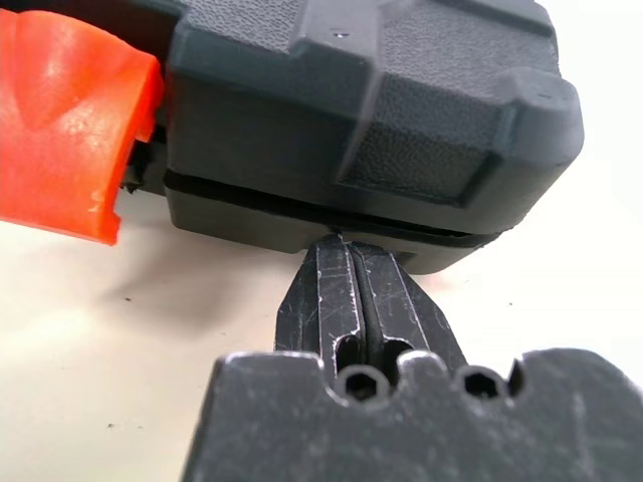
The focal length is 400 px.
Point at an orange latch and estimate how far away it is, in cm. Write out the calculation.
Position in the image: (70, 141)
Edges: (82, 21), (82, 238)
Apparent size = 238 - 21 = 217 px
True size: about 3.5 cm
Depth = focal length * true size / apparent size = 400 * 3.5 / 217 = 6.5 cm
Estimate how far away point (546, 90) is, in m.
0.078
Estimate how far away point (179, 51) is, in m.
0.065
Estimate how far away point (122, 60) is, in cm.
6.6
